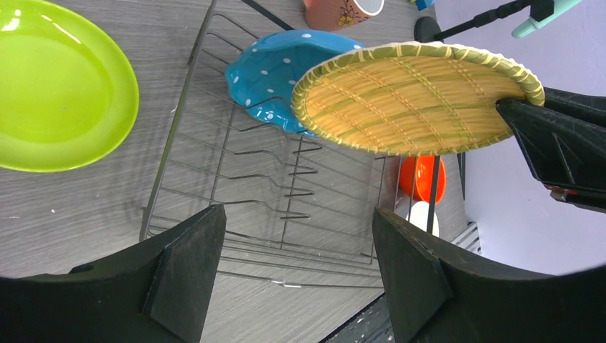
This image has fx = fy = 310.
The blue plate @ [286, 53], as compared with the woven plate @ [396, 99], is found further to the left in the image.
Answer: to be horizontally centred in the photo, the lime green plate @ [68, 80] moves right.
